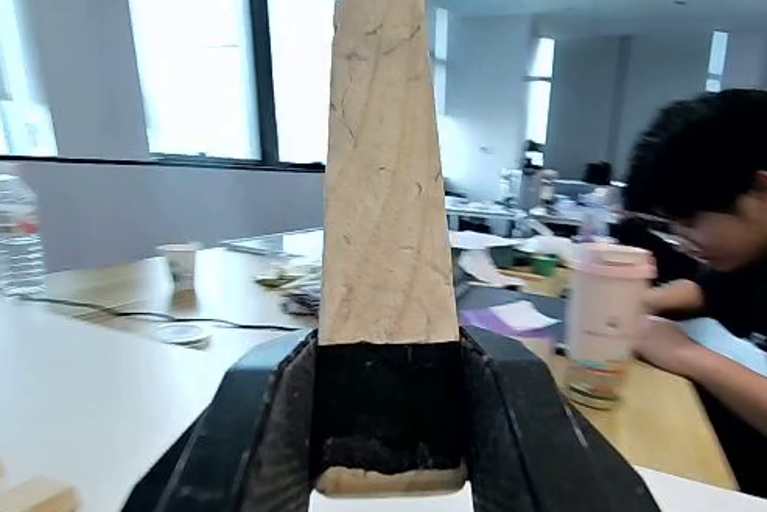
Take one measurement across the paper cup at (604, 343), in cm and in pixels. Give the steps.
Physical size ≈ 19.6 cm
Edges: (598, 408), (615, 245)
Size in the image = √((615 − 598)² + (408 − 245)²) = 164 px
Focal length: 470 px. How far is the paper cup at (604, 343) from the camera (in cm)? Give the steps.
Distance = focal length × physical size ÷ size in the image = 470 × 19.6 ÷ 164 = 56.2 cm
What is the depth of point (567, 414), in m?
0.06
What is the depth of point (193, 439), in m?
0.06
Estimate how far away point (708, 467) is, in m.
0.46
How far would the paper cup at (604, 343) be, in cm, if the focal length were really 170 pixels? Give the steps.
Distance = focal length × physical size ÷ size in the image = 170 × 19.6 ÷ 164 = 20.3 cm
